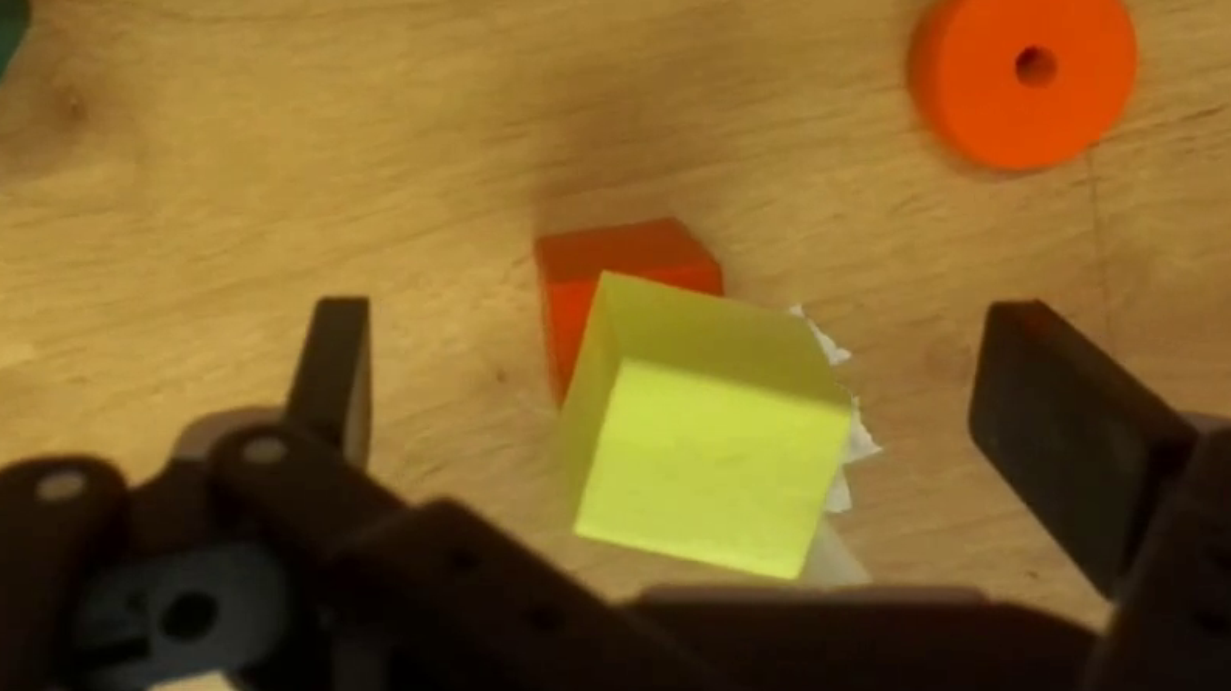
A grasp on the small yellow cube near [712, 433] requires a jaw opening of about 4.0 centimetres.
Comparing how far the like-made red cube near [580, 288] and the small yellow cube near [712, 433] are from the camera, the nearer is the small yellow cube.
